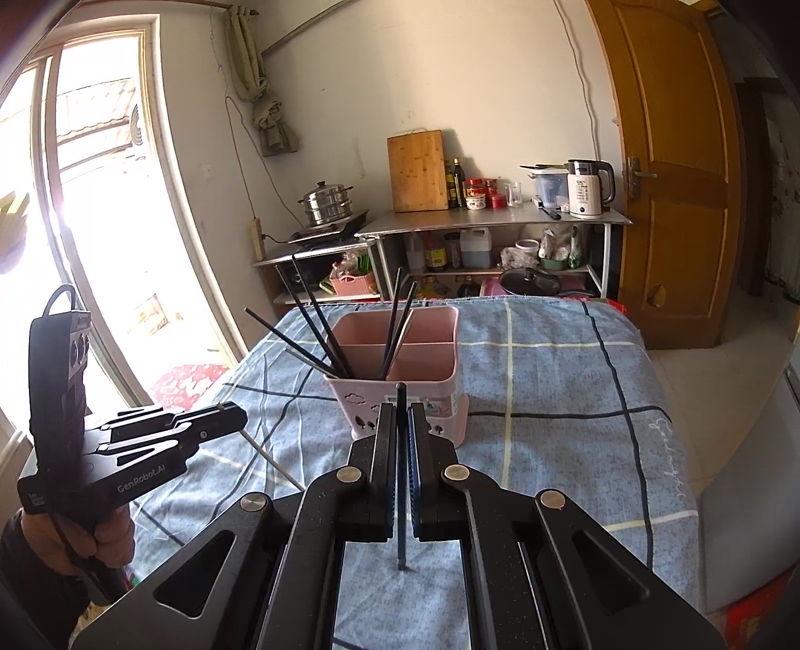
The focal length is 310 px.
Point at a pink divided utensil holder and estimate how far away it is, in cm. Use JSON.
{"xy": [426, 364], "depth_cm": 34.0}
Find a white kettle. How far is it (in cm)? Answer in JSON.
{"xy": [587, 199], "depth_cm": 94.2}
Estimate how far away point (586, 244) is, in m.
1.337
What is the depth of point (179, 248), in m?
1.238
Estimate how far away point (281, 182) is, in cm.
165.1
